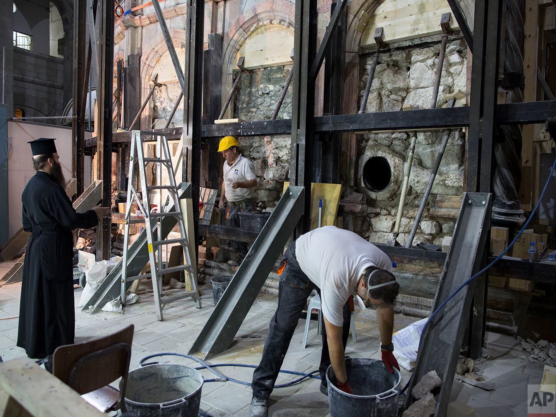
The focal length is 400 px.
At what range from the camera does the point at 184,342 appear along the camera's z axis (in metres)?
3.97

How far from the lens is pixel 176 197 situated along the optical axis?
5.20 m

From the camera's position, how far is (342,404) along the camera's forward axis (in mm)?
2334

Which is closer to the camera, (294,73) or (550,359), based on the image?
(550,359)

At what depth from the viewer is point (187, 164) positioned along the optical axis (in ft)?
18.9

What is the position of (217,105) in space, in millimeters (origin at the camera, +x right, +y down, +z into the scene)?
(-1109, -1883, 7352)

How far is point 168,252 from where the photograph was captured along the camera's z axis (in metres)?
7.21

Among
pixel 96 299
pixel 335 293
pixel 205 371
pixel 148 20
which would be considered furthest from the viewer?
pixel 148 20

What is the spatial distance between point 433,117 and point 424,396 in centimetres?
254

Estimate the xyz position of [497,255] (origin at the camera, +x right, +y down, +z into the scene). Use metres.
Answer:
(2.23, 0.48, 4.09)

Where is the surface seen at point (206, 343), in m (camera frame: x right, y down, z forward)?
(-0.68, 1.28, 3.79)

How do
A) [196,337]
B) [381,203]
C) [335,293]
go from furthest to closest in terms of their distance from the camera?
[381,203] > [196,337] > [335,293]

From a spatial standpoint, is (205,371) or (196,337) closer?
(205,371)

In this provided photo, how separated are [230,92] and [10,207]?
19.0 feet

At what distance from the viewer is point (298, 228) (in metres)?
4.66

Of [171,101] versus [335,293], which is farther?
[171,101]

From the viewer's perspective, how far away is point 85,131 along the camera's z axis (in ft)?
35.2

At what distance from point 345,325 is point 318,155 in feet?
10.7

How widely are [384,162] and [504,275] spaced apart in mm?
2738

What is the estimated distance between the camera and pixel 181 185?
5680 mm

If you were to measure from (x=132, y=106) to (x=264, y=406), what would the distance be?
7878 millimetres

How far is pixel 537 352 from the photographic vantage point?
3671 millimetres

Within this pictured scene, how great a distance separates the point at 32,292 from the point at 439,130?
5011mm
